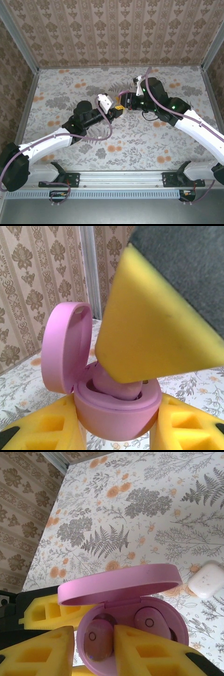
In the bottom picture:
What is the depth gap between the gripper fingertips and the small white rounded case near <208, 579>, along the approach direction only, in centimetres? 19.5
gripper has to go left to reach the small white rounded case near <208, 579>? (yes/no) No.
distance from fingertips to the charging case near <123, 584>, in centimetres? 3.6
